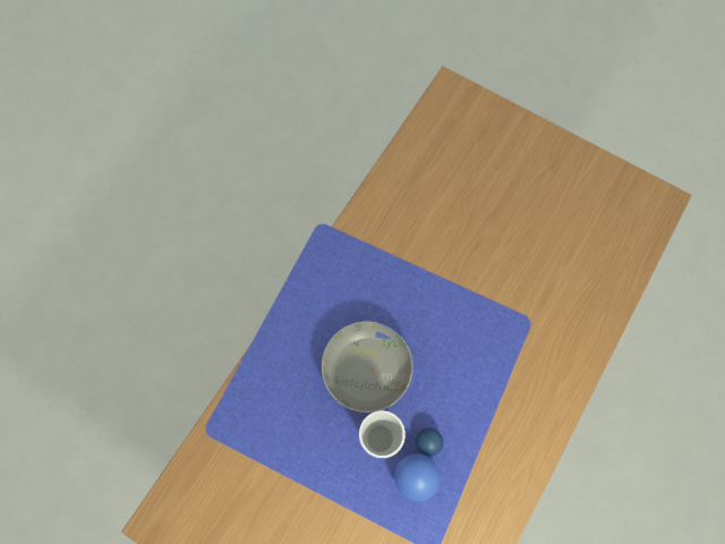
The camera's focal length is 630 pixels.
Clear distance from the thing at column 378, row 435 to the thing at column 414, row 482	0.7 inches
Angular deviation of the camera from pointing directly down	18°
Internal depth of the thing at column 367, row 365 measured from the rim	1.3 inches
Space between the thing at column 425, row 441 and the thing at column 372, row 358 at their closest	2.3 inches
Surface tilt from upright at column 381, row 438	90°
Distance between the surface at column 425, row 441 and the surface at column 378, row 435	3.1 inches
